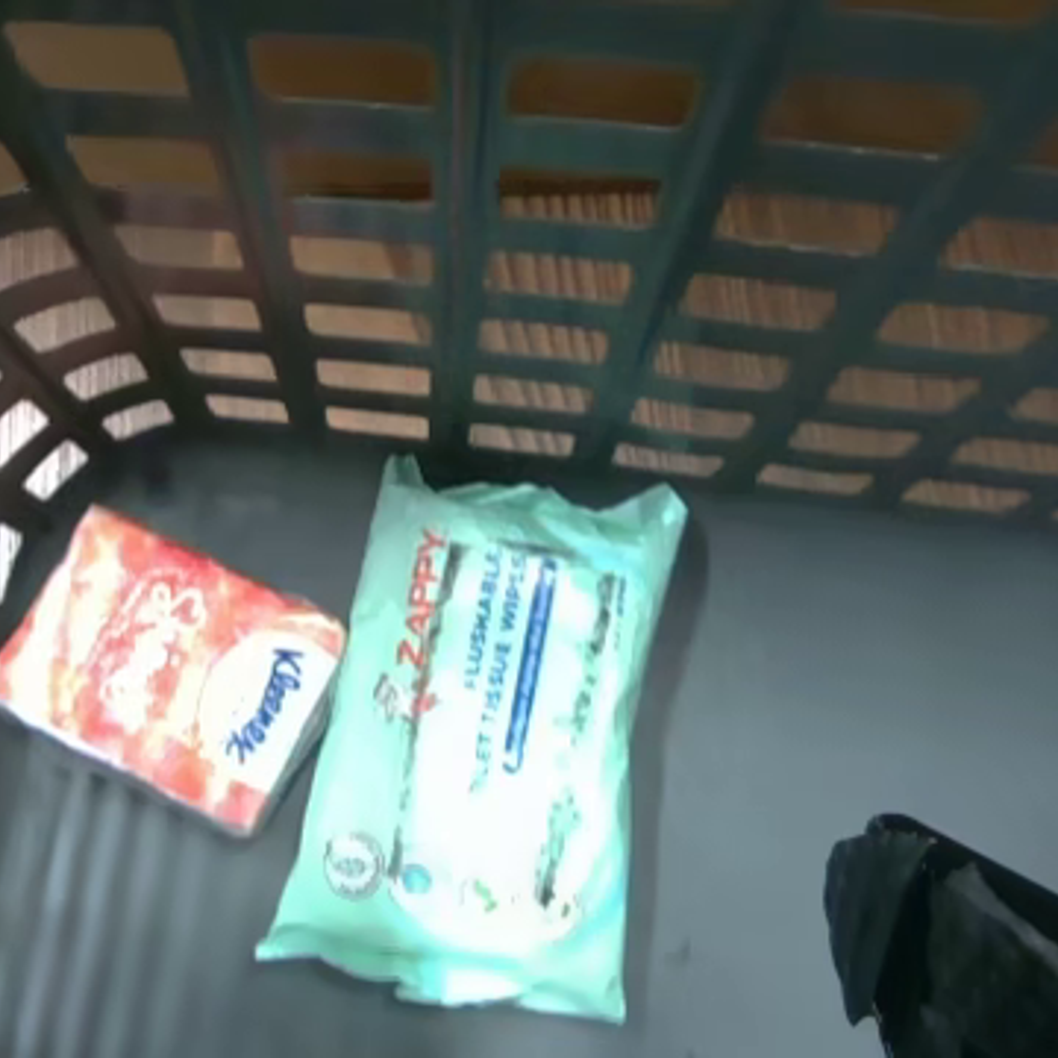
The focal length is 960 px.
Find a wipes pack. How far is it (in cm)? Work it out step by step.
Position in the image: (486, 733)
Endpoints: (332, 719), (630, 755)
Size in the image = √((630 − 332)² + (755 − 719)²) = 300 px
True size ≈ 7.1 cm
Depth = focal length × true size ÷ size in the image = 960 × 7.1 ÷ 300 = 22.7 cm
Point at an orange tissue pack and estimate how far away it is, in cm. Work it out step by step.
Position in the image: (160, 674)
Endpoints: (39, 593), (306, 736)
Size in the image = √((306 − 39)² + (736 − 593)²) = 303 px
True size ≈ 7.4 cm
Depth = focal length × true size ÷ size in the image = 960 × 7.4 ÷ 303 = 23.4 cm
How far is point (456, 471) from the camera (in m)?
0.251
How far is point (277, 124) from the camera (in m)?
0.150
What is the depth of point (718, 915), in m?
0.234
